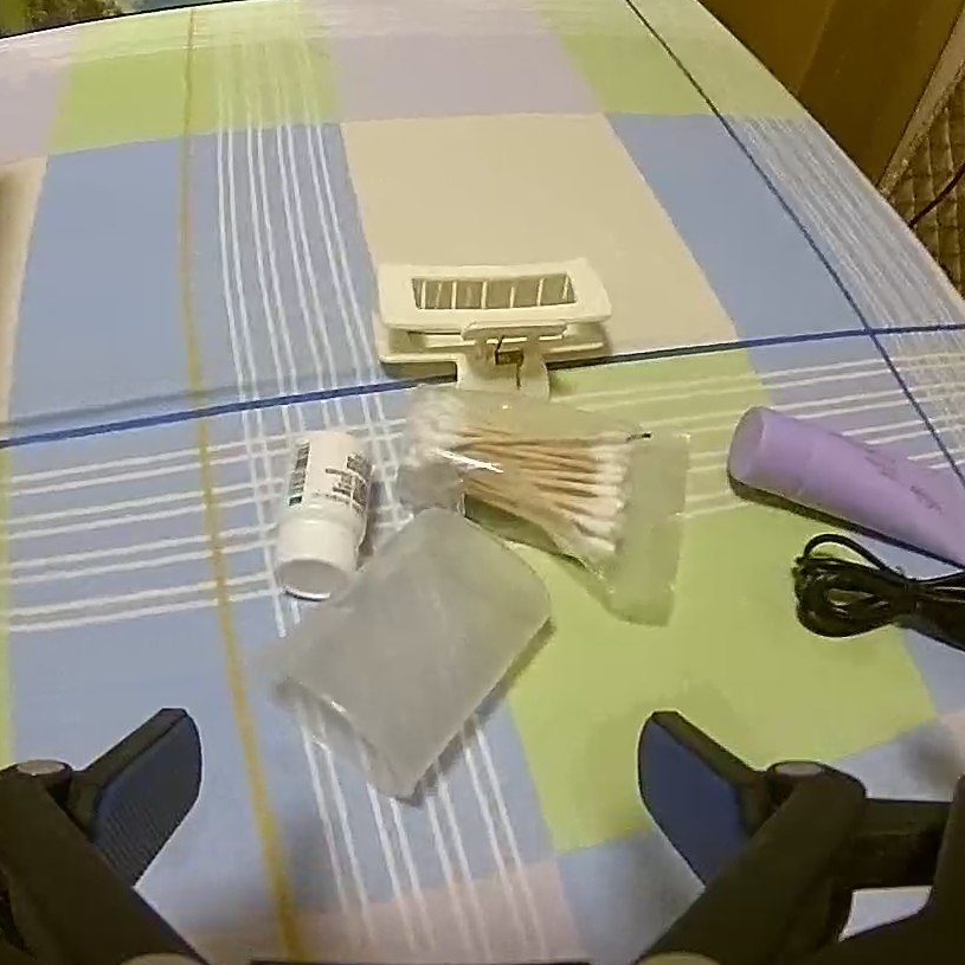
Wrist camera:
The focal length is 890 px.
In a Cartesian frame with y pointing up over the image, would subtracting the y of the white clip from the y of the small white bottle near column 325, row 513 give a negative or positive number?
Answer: negative
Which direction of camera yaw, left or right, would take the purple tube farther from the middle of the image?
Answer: left
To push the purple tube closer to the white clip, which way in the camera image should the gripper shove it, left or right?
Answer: left
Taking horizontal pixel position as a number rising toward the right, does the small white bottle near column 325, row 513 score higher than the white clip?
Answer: no
